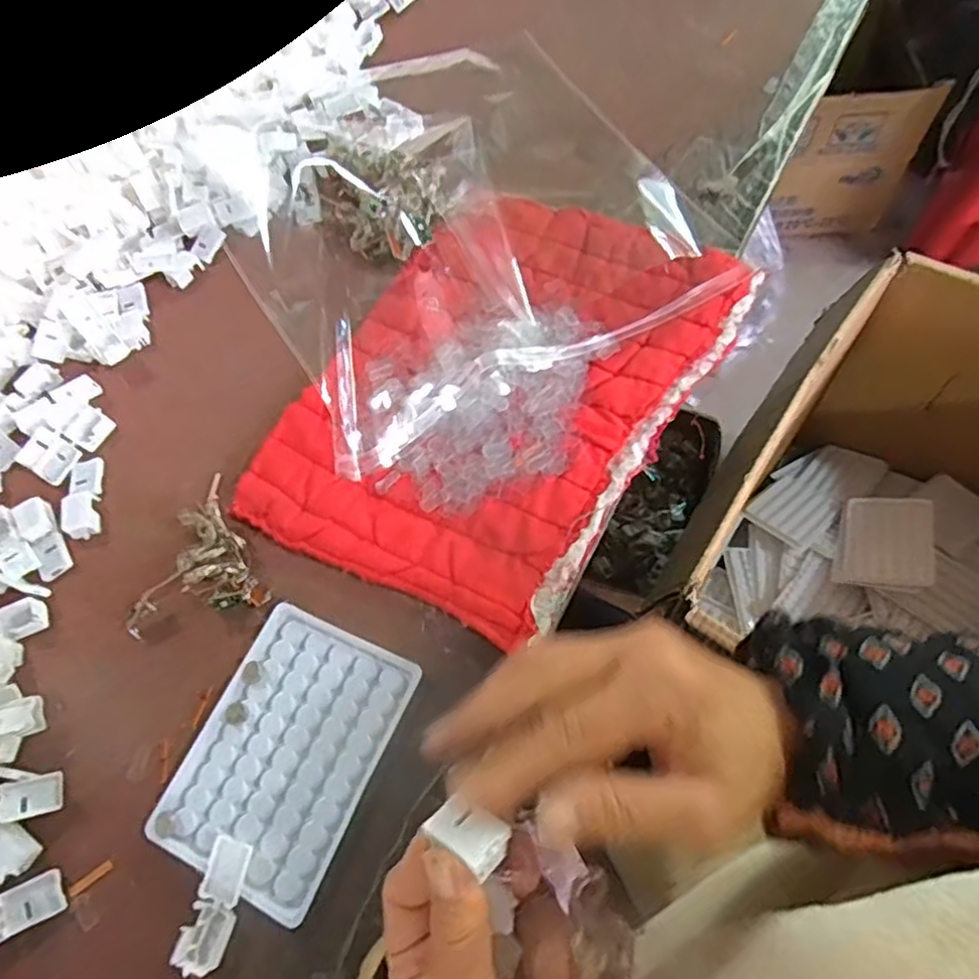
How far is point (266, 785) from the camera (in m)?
0.34
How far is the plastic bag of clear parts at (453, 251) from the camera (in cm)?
46.5
